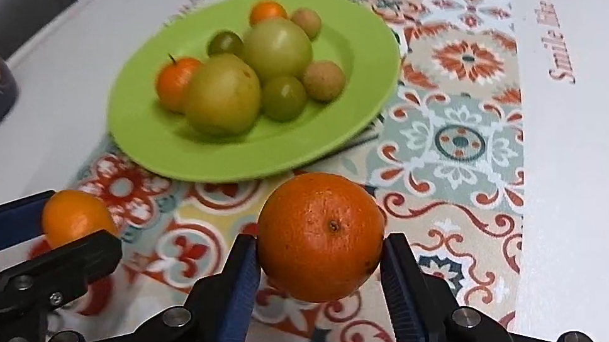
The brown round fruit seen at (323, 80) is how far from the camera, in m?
about 0.24 m
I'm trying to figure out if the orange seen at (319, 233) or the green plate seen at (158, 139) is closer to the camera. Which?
the orange
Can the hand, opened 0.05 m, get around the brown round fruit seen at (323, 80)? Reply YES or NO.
YES
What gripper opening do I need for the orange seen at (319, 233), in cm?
about 4 cm
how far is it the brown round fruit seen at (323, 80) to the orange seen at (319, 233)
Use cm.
about 15 cm
